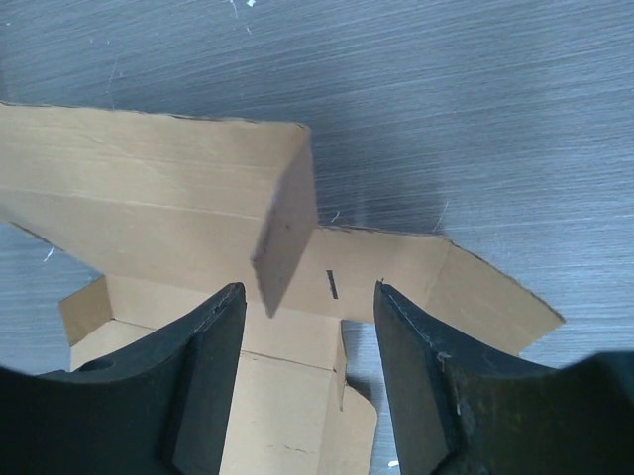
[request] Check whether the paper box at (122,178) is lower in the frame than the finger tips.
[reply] no
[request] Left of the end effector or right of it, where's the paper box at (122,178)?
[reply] left
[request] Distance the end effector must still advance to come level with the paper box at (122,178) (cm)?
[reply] 6.9 cm
